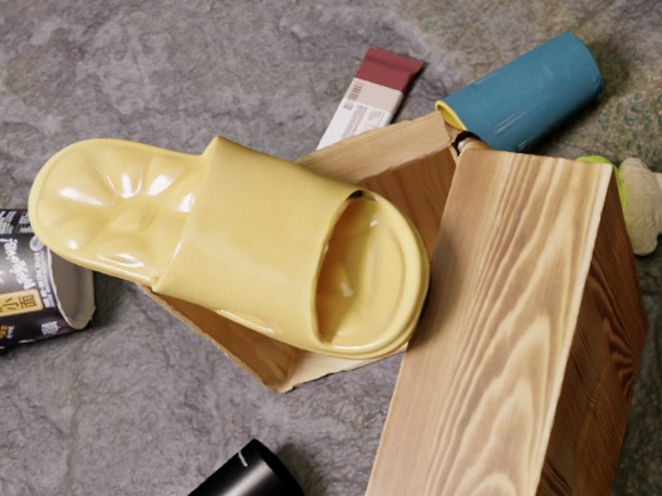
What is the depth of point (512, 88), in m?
0.899
